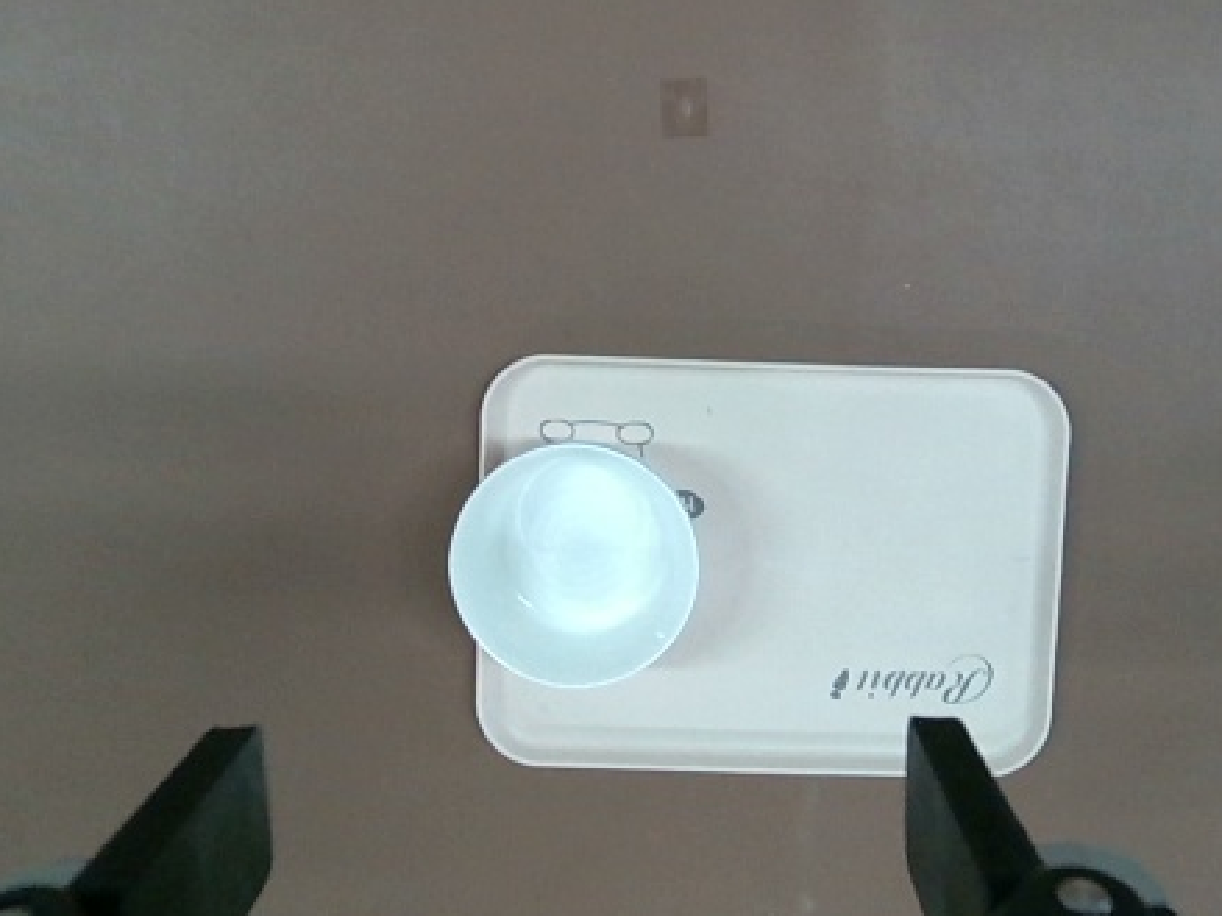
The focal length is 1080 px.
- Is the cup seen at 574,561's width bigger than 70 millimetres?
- Yes.
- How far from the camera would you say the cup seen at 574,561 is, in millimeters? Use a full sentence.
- The cup seen at 574,561 is at a depth of 555 millimetres.
